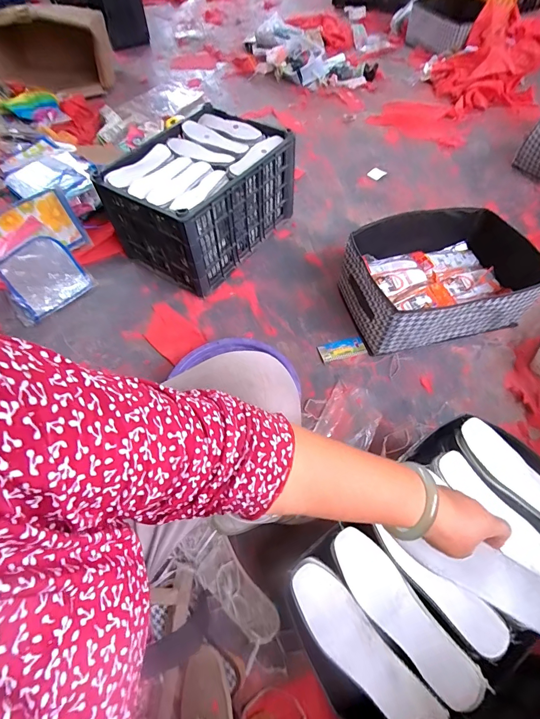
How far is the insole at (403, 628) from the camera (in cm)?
50.3
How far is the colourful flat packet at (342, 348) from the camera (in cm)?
97.7
